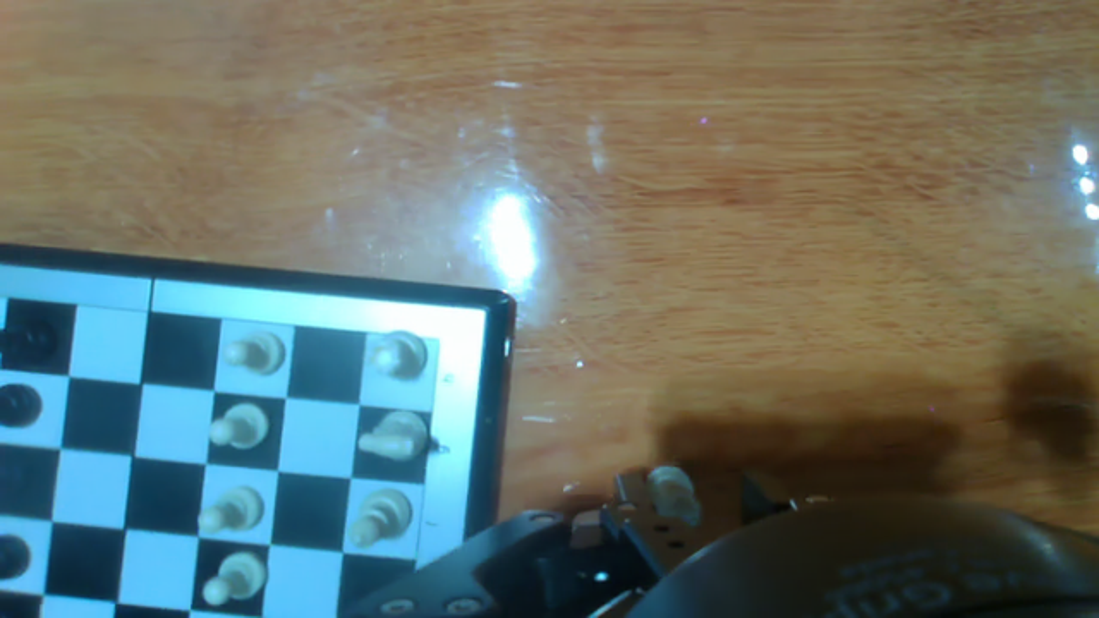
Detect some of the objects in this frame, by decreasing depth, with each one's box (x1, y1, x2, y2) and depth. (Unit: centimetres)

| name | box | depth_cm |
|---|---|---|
| black chess piece | [0, 321, 58, 364] | 24.3 |
| chess board | [0, 245, 513, 618] | 24.0 |
| black chess piece | [0, 385, 43, 427] | 23.9 |
| black chess piece | [0, 534, 31, 580] | 23.9 |

